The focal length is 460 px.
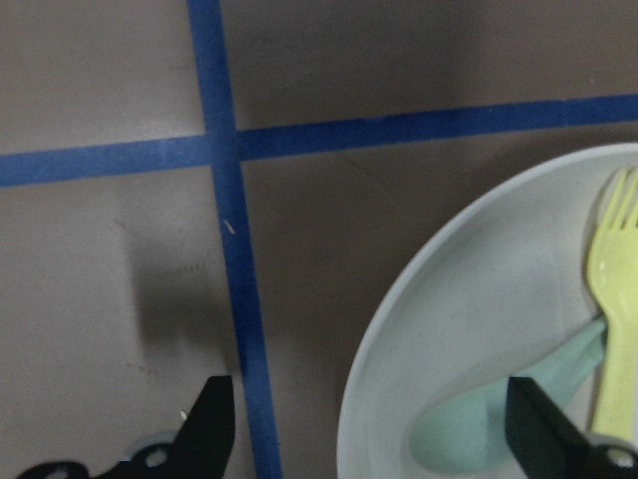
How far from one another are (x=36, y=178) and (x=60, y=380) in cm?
7.3

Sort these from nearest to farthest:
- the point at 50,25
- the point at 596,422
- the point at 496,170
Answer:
1. the point at 50,25
2. the point at 496,170
3. the point at 596,422

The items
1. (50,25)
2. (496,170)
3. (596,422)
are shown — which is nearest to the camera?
(50,25)

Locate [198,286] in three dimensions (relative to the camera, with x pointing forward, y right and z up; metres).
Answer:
(0.170, -0.046, -0.018)

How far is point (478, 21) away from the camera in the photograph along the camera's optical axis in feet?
0.538

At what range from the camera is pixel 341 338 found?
0.592ft

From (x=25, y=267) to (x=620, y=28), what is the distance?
0.234 meters

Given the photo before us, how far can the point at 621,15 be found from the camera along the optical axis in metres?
0.172

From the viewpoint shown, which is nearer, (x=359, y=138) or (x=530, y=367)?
(x=359, y=138)

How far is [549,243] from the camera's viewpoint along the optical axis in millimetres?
185

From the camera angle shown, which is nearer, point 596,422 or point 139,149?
point 139,149

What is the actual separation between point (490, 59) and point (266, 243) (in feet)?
0.347

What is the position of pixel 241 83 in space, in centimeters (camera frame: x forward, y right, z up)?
(15.7, -2.8, 5.3)

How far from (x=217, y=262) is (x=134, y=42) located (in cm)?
7.9

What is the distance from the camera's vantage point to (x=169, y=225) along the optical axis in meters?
0.165

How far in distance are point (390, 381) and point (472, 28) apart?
136 millimetres

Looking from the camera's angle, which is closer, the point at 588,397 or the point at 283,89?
the point at 283,89

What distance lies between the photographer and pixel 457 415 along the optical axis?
192 millimetres

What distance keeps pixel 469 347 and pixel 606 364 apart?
0.058 metres

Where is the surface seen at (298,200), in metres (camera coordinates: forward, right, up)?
(0.166, -0.009, 0.014)

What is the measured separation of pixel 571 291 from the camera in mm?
192

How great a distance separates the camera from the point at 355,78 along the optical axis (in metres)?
0.161

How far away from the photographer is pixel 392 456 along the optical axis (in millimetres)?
189
